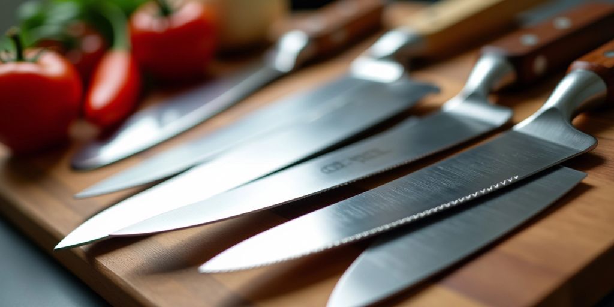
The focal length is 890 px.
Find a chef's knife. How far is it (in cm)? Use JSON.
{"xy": [259, 156], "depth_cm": 42.9}
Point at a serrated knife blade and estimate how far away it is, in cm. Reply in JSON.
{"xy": [433, 183], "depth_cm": 37.8}
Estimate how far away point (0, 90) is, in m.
0.458
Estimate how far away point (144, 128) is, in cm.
49.5
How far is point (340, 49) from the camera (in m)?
0.585
